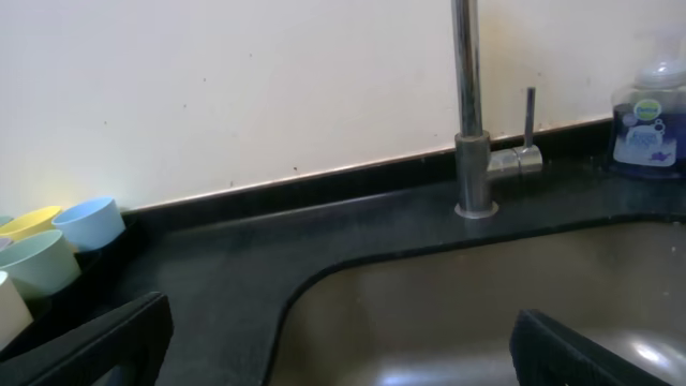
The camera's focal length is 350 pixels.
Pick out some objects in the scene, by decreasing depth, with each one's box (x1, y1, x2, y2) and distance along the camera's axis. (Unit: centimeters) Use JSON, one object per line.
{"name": "yellow cup", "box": [0, 206, 61, 241], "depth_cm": 49.9}
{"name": "light blue cup", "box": [51, 197, 125, 252], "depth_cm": 46.4}
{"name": "metal sink", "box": [269, 223, 686, 386], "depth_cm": 40.7}
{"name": "black tray", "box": [0, 219, 148, 361], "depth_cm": 39.2}
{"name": "light green cup", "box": [0, 231, 80, 300], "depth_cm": 38.6}
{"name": "soap dispenser bottle", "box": [608, 29, 686, 178], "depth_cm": 38.0}
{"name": "chrome faucet", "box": [452, 0, 542, 219], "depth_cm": 37.3}

